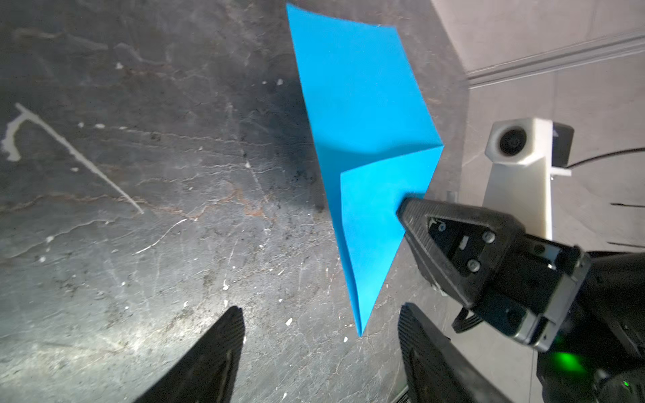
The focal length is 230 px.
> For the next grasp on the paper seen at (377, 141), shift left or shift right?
right
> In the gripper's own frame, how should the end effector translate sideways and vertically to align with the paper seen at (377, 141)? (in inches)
right by 1.5 in / up by 2.0 in
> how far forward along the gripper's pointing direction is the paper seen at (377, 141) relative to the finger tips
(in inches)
roughly 3.0 in
